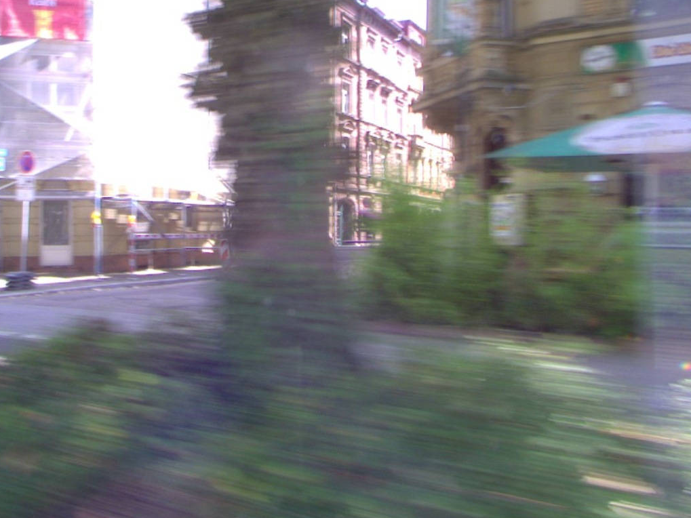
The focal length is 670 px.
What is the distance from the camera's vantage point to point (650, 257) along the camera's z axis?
25.5ft

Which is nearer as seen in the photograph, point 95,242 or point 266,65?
point 266,65

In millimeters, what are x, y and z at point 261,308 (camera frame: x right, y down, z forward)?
(-390, 219, 3048)

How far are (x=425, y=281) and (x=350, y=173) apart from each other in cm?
593

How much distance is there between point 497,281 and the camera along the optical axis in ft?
28.9

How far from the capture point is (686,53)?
1.59 metres

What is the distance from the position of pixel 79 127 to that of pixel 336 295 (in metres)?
19.6

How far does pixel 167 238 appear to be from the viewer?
71.1 ft

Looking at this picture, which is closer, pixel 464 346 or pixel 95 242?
pixel 464 346

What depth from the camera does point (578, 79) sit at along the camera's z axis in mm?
13825

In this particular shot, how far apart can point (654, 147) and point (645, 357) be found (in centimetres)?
296

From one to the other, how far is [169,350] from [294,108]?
5603 millimetres

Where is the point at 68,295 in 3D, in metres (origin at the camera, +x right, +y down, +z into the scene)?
(-6.86, 0.89, 15.73)

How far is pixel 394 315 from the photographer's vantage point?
30.2 feet

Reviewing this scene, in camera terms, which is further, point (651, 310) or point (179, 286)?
point (179, 286)

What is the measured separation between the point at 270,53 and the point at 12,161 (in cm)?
1799

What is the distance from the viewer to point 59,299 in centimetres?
1488

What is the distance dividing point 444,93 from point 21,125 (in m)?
13.1

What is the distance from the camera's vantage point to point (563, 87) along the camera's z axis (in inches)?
545

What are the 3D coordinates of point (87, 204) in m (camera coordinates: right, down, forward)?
(-8.73, -1.78, 21.59)

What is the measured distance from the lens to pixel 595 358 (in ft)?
26.1

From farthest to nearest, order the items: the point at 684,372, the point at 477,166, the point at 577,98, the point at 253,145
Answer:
the point at 477,166 > the point at 577,98 > the point at 684,372 > the point at 253,145

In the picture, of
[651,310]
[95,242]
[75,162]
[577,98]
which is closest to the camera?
[651,310]
